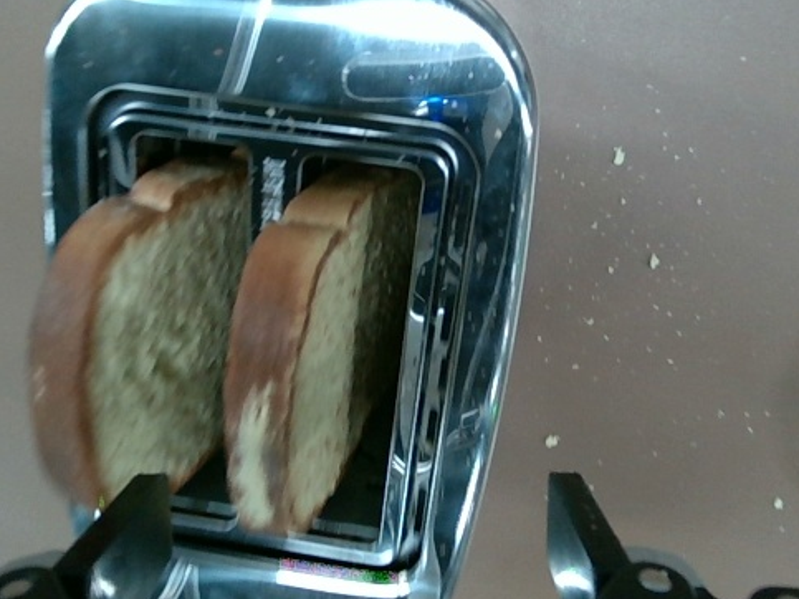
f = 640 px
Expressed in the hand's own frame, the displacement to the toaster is 0.6 inches left, 4.4 inches up and 0.9 inches forward.
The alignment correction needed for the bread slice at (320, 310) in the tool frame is 0.4 inches left and 1.7 inches up.
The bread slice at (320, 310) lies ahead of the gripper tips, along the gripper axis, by 0.3 inches.
